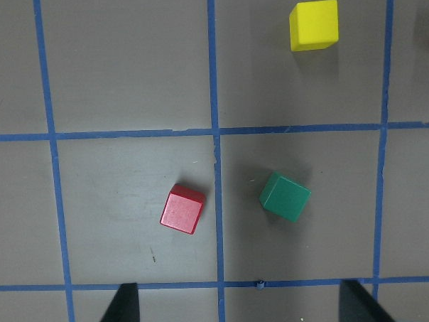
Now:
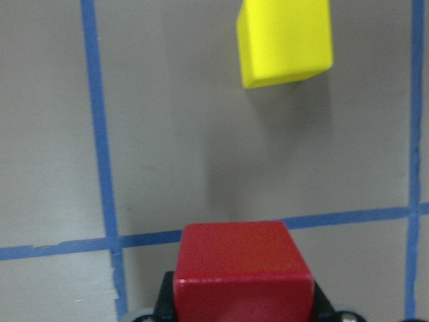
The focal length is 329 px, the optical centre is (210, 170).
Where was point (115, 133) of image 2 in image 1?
[222, 71]
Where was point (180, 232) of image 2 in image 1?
[252, 128]
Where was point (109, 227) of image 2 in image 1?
[214, 123]
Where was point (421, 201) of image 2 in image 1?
[388, 121]
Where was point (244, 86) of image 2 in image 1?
[291, 50]
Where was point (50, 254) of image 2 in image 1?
[181, 135]
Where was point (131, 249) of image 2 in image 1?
[225, 135]
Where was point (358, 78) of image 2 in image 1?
[356, 49]
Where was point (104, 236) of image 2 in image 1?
[210, 127]
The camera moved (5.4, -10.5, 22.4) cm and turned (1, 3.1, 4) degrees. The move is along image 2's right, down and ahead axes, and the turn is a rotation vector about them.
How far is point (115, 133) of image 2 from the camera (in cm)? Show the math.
In image 1: (222, 71)
Lens distortion: small
With the camera's turn undone = (222, 71) rotated by (-1, -3.1, -4) degrees = (197, 77)
Disparity in x = 197 − 115 = 82 px
Pixels from centre = 197 − 210 = -13 px
Depth = (focal length × move right − pixels from centre × move ahead) ÷ disparity = (329 × 5.4 − (-13) × 22.4) ÷ 82 = (1776.6 − (-291.2)) ÷ 82 = 2067.8 ÷ 82 = 25.2 cm
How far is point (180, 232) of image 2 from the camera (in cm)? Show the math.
In image 1: (252, 128)
Lens distortion: small
With the camera's turn undone = (252, 128) rotated by (-1, -3.1, -4) degrees = (231, 132)
Disparity in y = 132 − 232 = -100 px
Pixels from centre = 132 − 170 = -38 px
Depth = (focal length × move down − pixels from centre × move ahead) ÷ disparity = (329 × (-10.5) − (-38) × 22.4) ÷ (-100) = (-3454.5 − (-851.2)) ÷ (-100) = -2603.3 ÷ (-100) = 26.0 cm
